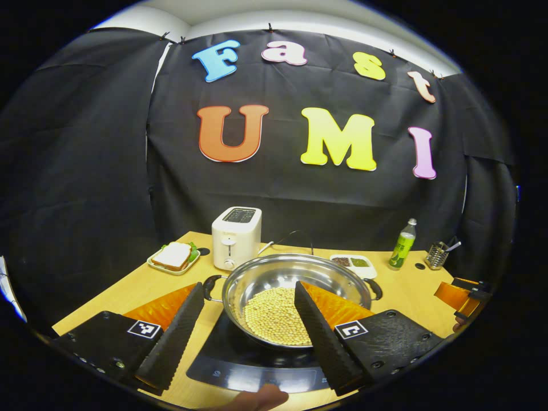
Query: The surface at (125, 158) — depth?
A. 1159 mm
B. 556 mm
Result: B.
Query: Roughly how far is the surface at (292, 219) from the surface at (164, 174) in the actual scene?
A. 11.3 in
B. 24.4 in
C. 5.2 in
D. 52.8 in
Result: B.
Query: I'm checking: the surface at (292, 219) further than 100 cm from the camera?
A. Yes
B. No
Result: B.
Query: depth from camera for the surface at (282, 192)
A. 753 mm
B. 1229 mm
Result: A.
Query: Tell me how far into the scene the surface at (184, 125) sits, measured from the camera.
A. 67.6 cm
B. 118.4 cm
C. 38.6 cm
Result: A.
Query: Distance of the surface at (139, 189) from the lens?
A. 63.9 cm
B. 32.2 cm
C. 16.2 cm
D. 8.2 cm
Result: A.
